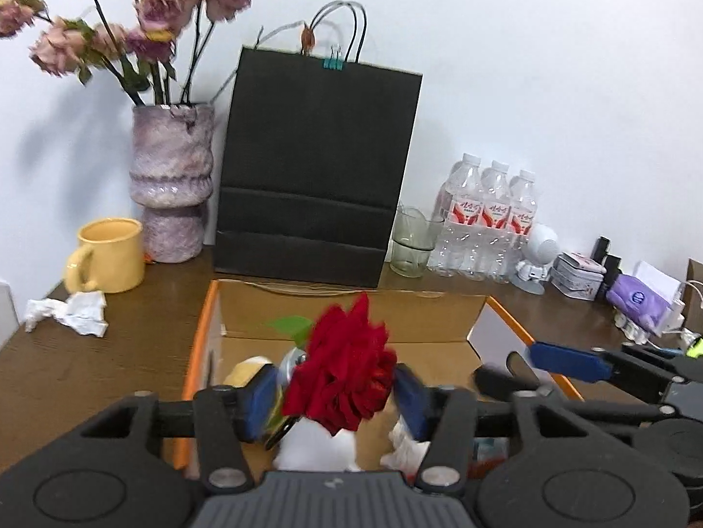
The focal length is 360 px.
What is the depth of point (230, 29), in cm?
46.5
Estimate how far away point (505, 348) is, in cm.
38.5
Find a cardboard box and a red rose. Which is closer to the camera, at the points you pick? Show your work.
Cardboard box: pixel (441, 334), depth ≈ 44.6 cm
Red rose: pixel (341, 385), depth ≈ 12.5 cm
Comparison: 12.5 < 44.6
Closer: red rose
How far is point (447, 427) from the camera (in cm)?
7.9
